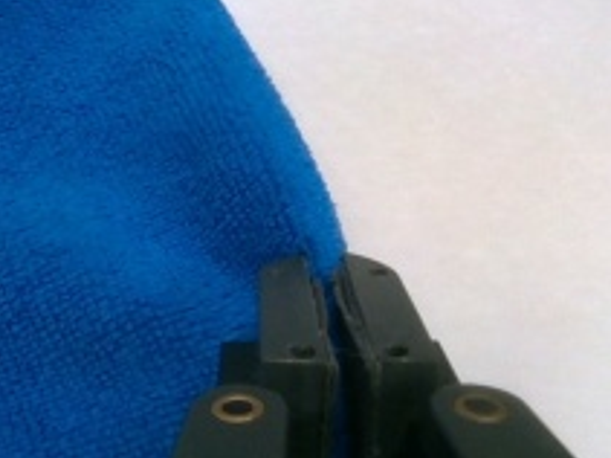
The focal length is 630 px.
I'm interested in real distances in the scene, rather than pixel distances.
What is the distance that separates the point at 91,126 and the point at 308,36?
0.079 m

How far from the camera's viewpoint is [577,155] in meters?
0.204

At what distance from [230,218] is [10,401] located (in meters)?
0.055

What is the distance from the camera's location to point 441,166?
187 mm

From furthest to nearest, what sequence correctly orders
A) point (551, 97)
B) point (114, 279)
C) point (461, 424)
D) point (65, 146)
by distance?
point (551, 97), point (65, 146), point (114, 279), point (461, 424)

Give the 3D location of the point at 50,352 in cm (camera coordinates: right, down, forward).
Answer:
(-4.8, 2.3, 11.4)

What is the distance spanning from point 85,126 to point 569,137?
0.147 m

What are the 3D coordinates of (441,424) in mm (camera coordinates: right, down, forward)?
(14, 21, 67)

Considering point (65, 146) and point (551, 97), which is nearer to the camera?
point (65, 146)

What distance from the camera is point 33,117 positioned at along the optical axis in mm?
150

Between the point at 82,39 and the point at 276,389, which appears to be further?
the point at 82,39

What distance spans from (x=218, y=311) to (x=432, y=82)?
11.8 centimetres

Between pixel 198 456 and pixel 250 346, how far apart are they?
2.9 centimetres

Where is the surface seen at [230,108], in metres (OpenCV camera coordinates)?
(-0.017, -0.027, 0.144)

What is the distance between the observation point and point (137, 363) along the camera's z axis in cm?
11.4

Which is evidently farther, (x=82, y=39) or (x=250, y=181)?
(x=82, y=39)

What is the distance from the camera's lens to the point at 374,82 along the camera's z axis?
0.645ft

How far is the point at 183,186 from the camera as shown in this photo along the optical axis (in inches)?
5.49

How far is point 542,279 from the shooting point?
175 mm

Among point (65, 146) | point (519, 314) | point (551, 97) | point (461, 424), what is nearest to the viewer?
point (461, 424)

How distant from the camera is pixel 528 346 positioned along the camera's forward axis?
0.163 m

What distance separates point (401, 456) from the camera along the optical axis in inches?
3.04

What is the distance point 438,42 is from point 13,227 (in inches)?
5.85
